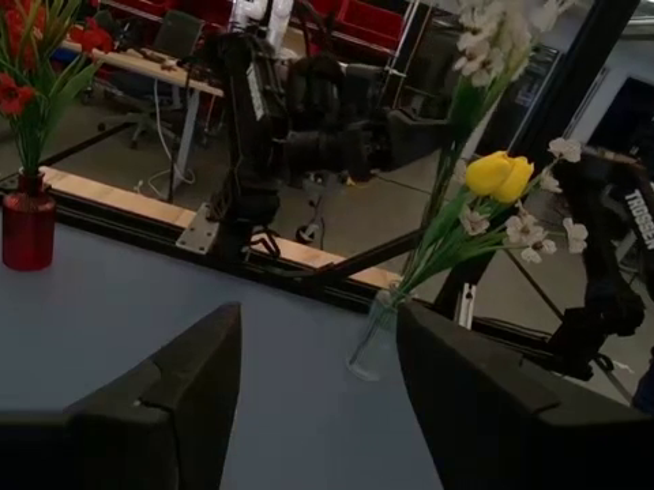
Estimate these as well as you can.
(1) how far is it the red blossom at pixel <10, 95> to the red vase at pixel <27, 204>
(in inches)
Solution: 8 inches.
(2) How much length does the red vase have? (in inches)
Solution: 5 inches.
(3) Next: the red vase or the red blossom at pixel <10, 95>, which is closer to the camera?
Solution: The red blossom.
